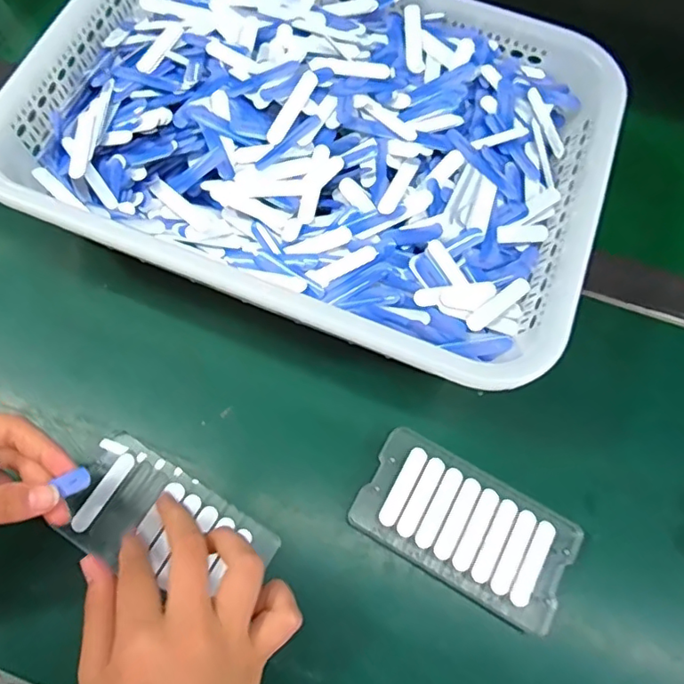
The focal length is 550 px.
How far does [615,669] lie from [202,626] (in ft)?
0.768

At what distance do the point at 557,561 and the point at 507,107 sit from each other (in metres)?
0.284

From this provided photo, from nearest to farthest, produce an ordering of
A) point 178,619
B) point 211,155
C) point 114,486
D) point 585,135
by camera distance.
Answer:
point 178,619
point 114,486
point 211,155
point 585,135

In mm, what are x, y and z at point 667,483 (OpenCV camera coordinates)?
(201, 89, 376)

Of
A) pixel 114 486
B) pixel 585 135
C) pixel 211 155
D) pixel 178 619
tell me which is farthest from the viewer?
pixel 585 135

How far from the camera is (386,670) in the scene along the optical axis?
312 mm

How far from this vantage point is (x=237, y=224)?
358 mm

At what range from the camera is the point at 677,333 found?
1.362 ft

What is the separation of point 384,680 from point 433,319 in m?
0.205

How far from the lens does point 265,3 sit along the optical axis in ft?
1.325

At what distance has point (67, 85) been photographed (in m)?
0.356

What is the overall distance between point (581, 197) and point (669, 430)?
0.165 m

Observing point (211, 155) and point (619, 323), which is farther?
point (619, 323)

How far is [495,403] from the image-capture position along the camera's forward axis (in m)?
0.383

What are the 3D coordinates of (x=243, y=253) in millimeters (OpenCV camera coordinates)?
(-66, -58, 355)

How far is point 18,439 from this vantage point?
0.258 m

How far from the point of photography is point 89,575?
0.267 m

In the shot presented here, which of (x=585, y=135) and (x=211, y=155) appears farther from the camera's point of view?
(x=585, y=135)

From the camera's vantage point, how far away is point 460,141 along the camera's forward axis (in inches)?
14.16

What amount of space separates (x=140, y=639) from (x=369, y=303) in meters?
0.213

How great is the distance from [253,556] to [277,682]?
9.7 cm

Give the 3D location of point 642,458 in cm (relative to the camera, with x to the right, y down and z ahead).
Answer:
(18.9, 7.5, 38.2)

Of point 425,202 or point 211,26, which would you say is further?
point 211,26
